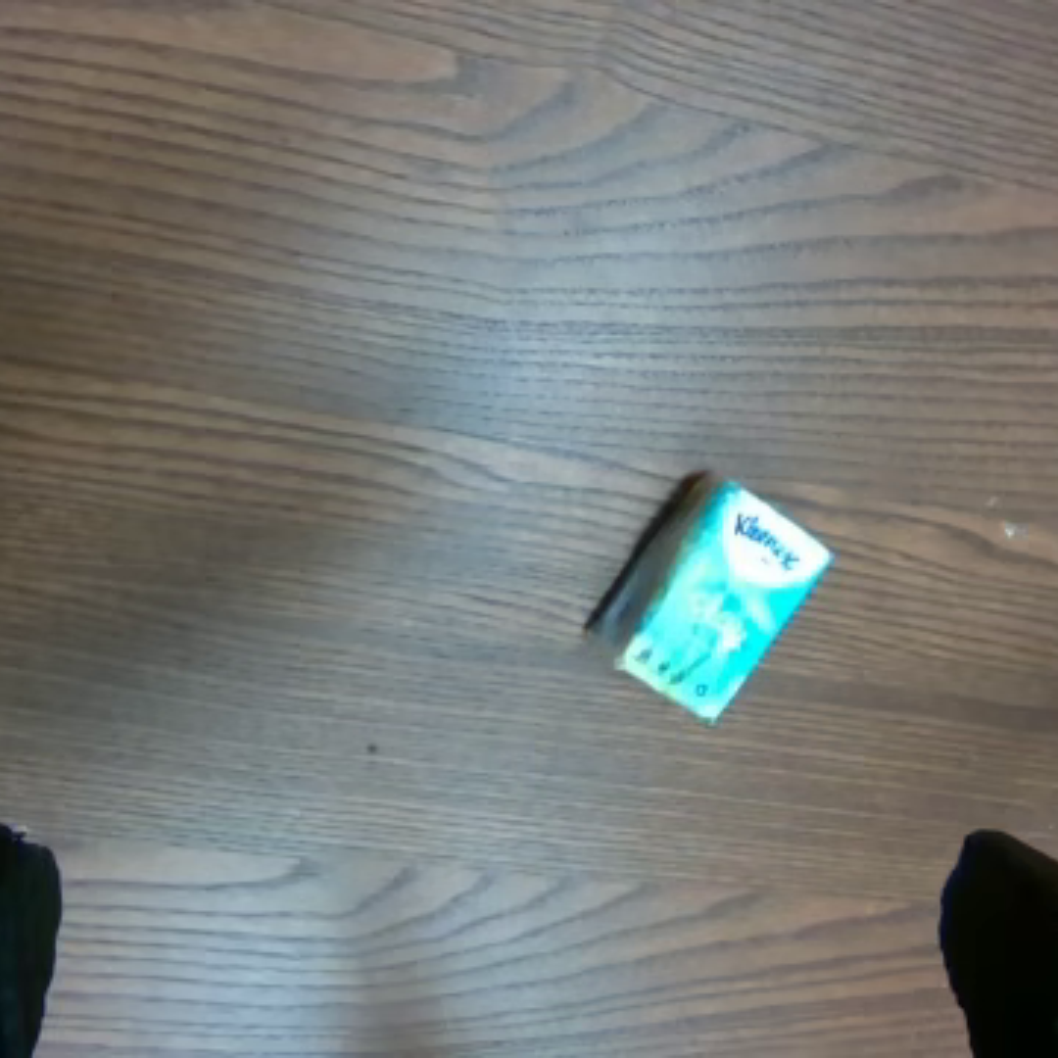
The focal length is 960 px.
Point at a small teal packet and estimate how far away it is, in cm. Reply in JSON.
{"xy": [712, 589], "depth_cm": 32.4}
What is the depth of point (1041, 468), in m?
0.368
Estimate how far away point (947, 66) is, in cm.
33.3
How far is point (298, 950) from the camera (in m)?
0.357
